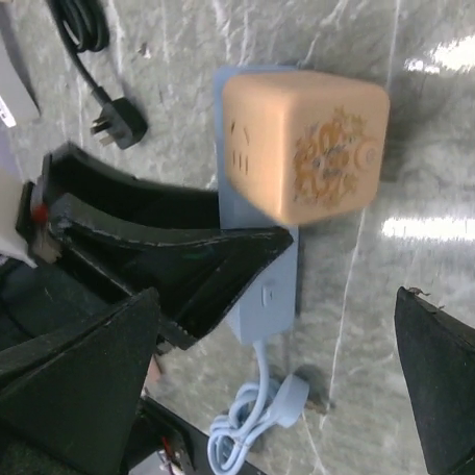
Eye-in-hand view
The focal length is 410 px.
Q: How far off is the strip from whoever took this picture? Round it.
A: 27 centimetres
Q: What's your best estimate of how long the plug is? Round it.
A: 4 centimetres
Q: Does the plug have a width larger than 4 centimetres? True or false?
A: false
